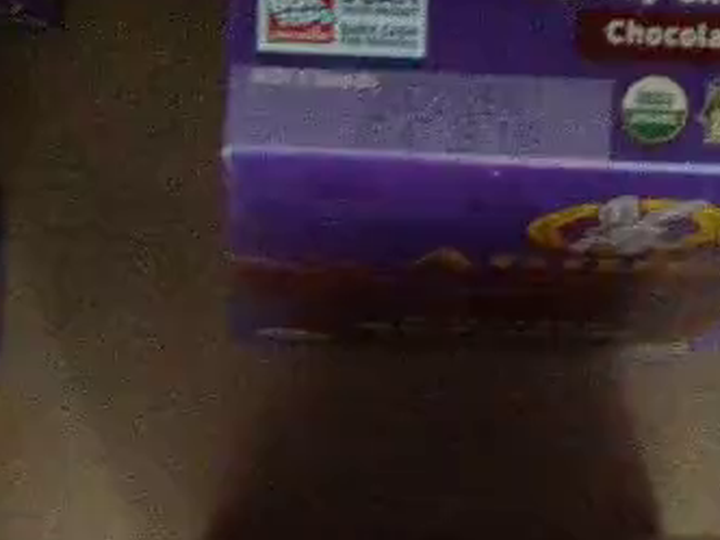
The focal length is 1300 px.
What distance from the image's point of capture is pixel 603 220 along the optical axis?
225mm

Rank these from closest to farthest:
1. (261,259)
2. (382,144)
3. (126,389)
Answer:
(382,144) < (261,259) < (126,389)

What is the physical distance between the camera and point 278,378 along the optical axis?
1.277 feet

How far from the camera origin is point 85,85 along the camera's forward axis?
402mm

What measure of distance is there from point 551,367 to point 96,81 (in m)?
0.163

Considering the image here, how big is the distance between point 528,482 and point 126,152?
0.514 ft

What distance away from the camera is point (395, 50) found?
197 millimetres

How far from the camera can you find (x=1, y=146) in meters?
0.395

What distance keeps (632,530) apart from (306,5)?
24.3 centimetres

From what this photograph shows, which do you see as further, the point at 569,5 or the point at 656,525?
the point at 656,525

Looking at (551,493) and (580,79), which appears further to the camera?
(551,493)

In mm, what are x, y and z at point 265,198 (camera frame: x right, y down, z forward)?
(-16, -12, 218)

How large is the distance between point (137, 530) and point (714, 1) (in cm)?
24.0

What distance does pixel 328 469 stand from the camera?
1.264 feet

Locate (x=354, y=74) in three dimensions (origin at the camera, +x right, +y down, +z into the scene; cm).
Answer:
(-0.1, -2.9, 19.7)

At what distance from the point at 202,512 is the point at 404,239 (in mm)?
166

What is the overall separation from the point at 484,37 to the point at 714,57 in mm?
35

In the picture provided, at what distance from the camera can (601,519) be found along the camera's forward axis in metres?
0.390

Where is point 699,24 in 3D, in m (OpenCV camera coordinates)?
(0.051, -0.037, 0.203)

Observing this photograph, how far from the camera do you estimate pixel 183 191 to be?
39.8cm

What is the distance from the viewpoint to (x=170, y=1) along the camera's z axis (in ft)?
1.343

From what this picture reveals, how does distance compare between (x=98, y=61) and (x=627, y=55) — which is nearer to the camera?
(x=627, y=55)

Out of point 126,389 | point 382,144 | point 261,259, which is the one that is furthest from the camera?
point 126,389
